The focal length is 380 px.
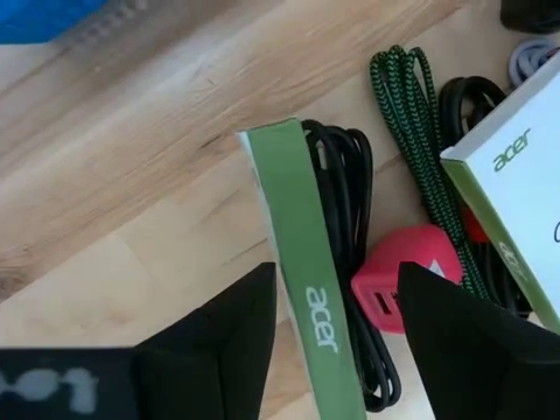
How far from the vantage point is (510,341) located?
59 mm

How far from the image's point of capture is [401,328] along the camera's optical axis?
0.535 ft

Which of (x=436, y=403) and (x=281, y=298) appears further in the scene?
(x=281, y=298)

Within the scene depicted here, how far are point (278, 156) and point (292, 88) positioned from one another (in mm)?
92

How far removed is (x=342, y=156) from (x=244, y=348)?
0.367ft

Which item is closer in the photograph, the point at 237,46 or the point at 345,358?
the point at 345,358

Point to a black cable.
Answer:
(345, 174)

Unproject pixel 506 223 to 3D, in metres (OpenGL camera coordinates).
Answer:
(0.091, -0.005, -0.144)

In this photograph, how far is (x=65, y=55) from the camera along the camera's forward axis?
175mm

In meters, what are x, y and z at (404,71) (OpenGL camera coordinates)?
(0.056, 0.062, -0.167)

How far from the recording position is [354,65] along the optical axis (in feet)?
0.59

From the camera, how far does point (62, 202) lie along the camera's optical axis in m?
0.19

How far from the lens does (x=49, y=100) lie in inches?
7.05

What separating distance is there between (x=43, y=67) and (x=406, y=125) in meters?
0.17

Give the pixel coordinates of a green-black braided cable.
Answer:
[408,128]

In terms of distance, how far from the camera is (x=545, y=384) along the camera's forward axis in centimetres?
4.7

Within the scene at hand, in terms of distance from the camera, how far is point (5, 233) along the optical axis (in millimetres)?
191

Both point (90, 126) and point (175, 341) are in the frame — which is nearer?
point (175, 341)

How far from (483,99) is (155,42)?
0.15 metres
